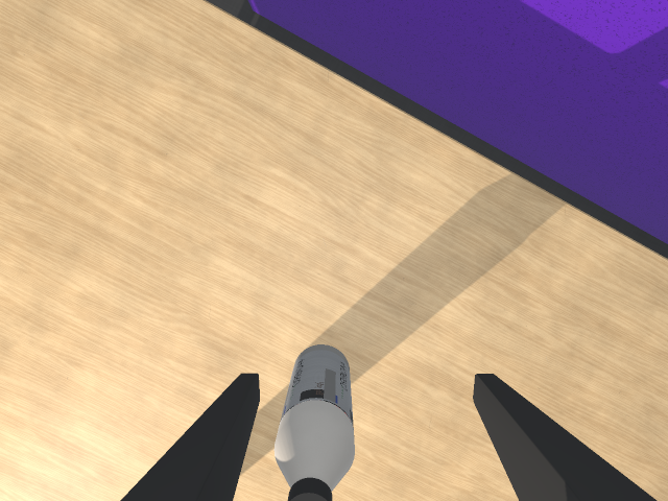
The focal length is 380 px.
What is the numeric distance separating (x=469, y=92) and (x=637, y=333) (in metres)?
0.589

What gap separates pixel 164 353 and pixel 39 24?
0.365m

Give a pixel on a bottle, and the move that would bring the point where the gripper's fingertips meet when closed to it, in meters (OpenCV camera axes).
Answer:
(316, 425), offset (-0.025, 0.084, 0.151)

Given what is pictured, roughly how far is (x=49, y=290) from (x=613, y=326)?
0.636m

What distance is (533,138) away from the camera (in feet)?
2.871

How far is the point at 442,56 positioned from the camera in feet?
2.385

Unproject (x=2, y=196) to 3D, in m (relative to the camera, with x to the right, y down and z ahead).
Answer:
(-0.359, -0.058, 0.408)

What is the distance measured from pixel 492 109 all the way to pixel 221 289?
2.390ft

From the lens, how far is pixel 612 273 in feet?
1.361

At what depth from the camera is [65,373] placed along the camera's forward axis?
439 mm

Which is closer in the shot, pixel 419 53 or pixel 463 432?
pixel 463 432

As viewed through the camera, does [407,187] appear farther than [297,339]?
No

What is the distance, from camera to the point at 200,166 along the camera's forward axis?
0.401 metres

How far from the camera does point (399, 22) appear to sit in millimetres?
686

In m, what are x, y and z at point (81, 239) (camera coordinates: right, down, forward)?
(-0.277, -0.012, 0.414)

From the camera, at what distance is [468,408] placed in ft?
1.448

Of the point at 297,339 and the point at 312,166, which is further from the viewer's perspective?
the point at 297,339

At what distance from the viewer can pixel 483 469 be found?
1.488 ft
